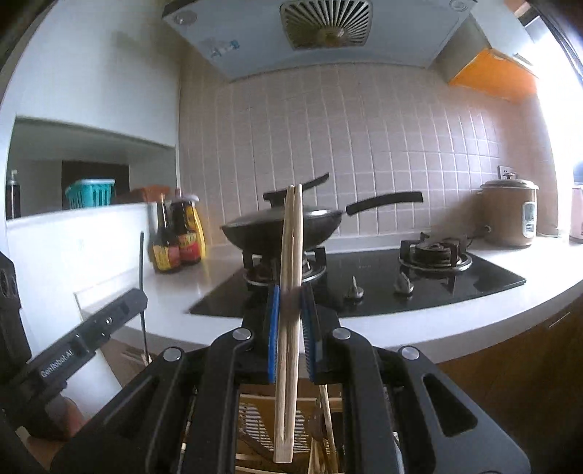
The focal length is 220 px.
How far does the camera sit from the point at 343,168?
787mm

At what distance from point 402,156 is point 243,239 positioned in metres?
0.664

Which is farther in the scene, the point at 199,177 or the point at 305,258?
the point at 199,177

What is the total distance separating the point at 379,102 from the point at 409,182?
33.9 centimetres

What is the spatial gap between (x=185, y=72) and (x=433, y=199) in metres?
1.282

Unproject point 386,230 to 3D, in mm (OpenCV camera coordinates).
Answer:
(363, -24, 799)

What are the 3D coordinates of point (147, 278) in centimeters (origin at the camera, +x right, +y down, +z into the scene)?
(-47.8, 13.9, 63.1)

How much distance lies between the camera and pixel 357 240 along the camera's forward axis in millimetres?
795

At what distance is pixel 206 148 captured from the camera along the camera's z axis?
85.2 cm

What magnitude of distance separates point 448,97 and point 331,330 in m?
1.087

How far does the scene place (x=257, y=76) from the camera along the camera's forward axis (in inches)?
30.16

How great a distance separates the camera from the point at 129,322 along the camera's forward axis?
1.117 feet

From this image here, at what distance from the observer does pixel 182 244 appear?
2.405 feet

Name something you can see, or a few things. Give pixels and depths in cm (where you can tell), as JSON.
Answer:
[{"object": "white table", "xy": [510, 291]}, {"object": "rice cooker", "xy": [510, 215]}, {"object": "lidded black wok", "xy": [277, 227]}, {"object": "extractor hood", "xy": [324, 26]}, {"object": "gas hob", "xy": [364, 280], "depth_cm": 47.7}]

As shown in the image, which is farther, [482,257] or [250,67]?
[250,67]

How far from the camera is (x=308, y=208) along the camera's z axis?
1.600 feet

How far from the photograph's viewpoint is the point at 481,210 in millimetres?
706

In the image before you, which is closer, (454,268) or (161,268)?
(454,268)
